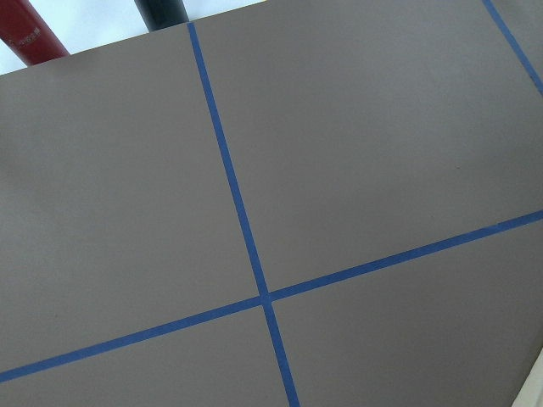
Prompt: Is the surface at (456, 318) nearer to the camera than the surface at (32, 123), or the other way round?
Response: The surface at (456, 318).

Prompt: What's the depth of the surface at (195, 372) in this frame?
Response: Depth: 41.1 cm.

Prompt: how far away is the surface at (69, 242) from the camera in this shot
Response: I'd say 46.6 cm.

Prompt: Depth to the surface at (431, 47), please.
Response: The surface at (431, 47) sits about 52.2 cm away.

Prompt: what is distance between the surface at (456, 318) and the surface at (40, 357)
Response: roughly 44.6 cm

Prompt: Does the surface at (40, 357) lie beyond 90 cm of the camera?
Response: nope

